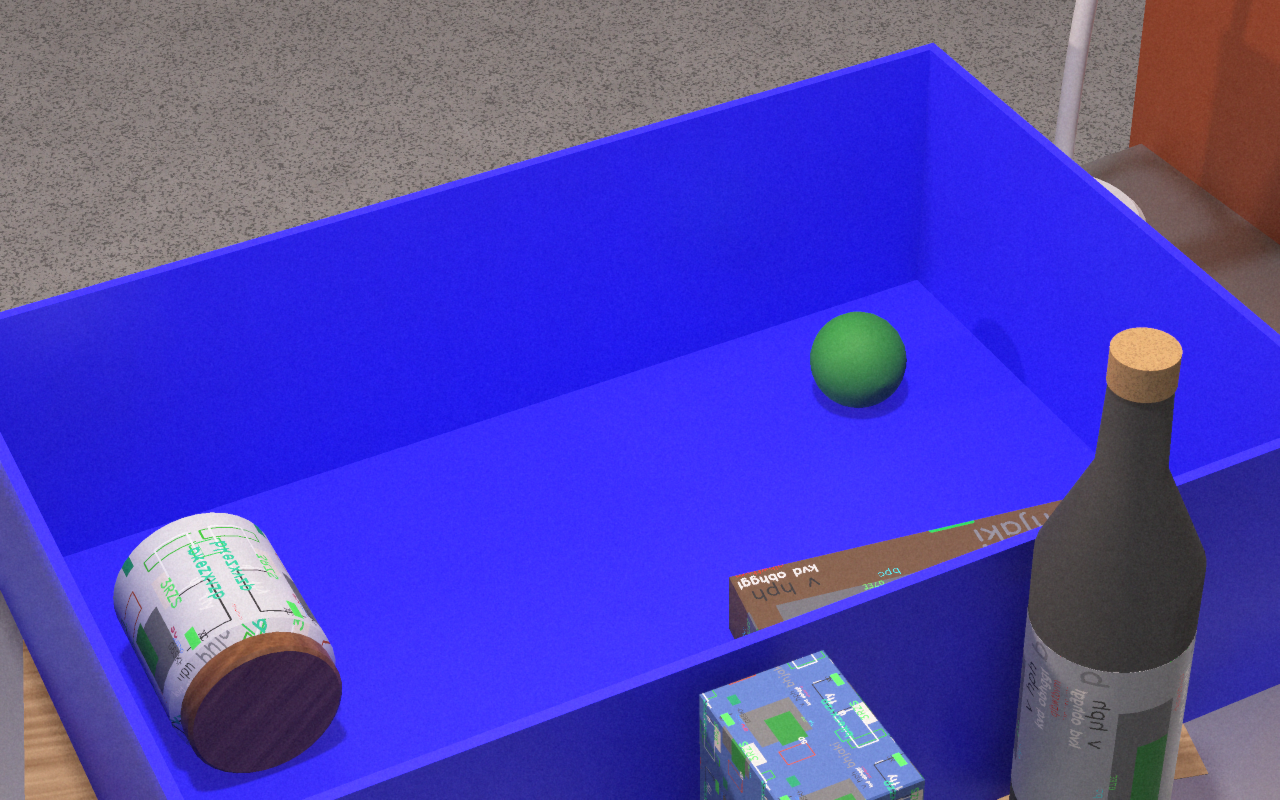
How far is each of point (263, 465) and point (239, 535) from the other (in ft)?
0.479

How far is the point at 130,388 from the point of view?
1399 millimetres

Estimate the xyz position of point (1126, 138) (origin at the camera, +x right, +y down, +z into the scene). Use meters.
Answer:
(0.548, -0.295, 2.920)

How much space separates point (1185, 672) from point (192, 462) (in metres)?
0.576

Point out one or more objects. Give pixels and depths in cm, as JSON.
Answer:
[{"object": "bottle", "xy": [1113, 603], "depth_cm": 112.3}, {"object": "jar", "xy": [228, 642], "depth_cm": 126.6}]

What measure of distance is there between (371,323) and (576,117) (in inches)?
61.22

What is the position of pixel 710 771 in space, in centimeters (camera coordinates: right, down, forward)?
(3.1, 16.2, 112.7)

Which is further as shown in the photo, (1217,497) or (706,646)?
(706,646)

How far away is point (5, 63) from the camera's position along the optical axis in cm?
309.8

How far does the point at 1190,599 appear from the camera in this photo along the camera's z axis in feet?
3.720

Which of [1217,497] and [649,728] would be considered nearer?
[649,728]

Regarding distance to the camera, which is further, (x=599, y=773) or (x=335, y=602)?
(x=335, y=602)

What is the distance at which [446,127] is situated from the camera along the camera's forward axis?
296.7cm

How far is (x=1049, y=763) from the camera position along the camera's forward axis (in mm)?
1196

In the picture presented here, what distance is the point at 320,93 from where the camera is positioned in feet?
9.942

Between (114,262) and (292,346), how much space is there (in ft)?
4.559

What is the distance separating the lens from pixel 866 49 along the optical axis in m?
3.084

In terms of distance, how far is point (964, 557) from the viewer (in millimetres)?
1178
